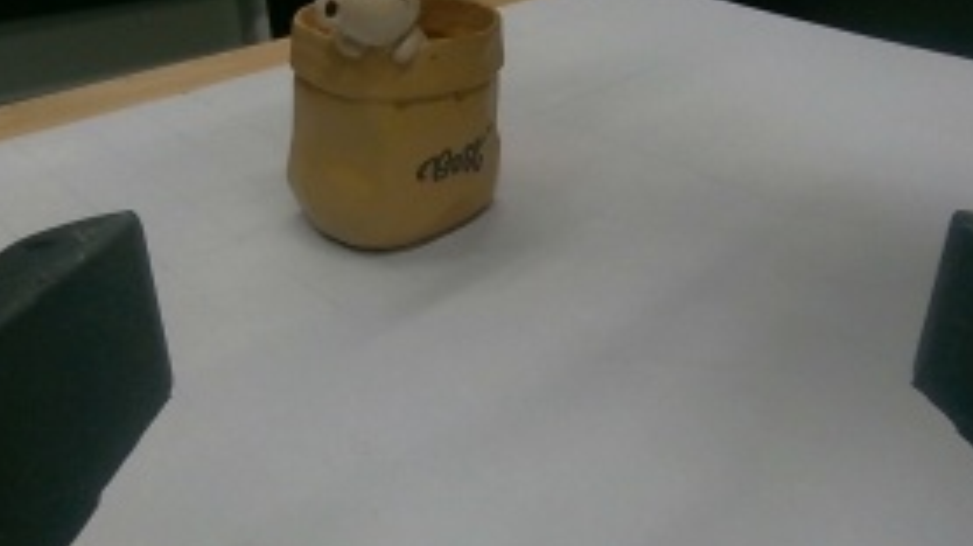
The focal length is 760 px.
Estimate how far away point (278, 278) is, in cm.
27.4
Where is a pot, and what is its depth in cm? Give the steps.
Location: (397, 120)
Edges: (297, 96), (500, 101)
Apparent span = √((500 − 297)² + (101 − 96)²) = 203 px
True span ≈ 7.4 cm
Distance from the camera = focal length × true span ÷ apparent span = 760 × 7.4 ÷ 203 = 27.7 cm
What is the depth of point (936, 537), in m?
0.192
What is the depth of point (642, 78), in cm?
45.8
